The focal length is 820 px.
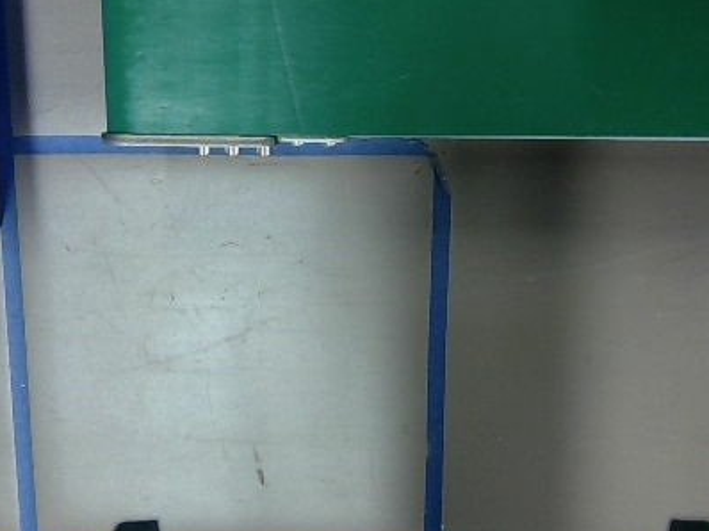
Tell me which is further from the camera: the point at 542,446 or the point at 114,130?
the point at 542,446

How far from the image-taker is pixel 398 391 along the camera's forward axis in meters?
0.490

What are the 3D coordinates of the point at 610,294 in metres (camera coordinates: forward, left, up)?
(0.475, -0.147, -0.017)

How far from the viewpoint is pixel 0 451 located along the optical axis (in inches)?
19.76

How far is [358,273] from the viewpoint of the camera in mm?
475

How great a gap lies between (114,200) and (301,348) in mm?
137

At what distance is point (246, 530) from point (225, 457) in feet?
0.161

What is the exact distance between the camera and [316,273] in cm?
47.6

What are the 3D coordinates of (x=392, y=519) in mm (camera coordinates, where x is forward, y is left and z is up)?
(508, -23, -155)

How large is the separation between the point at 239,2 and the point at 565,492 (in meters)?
0.339

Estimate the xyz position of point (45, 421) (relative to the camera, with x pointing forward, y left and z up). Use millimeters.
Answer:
(497, 185, -93)

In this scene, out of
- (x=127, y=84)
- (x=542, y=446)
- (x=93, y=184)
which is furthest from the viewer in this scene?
(x=542, y=446)

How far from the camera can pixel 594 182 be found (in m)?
0.461

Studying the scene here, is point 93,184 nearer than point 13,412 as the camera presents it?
Yes

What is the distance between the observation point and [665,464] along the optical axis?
496mm

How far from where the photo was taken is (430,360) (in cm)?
48.6

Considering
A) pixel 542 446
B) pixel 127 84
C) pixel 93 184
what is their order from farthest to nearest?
pixel 542 446 > pixel 93 184 > pixel 127 84

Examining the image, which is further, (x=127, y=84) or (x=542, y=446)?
(x=542, y=446)

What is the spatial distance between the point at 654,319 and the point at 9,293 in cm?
37.4

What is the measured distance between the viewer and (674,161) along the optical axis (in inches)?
17.99

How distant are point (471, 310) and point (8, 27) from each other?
30.2cm

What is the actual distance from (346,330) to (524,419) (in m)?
0.119

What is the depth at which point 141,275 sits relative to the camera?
0.477 m
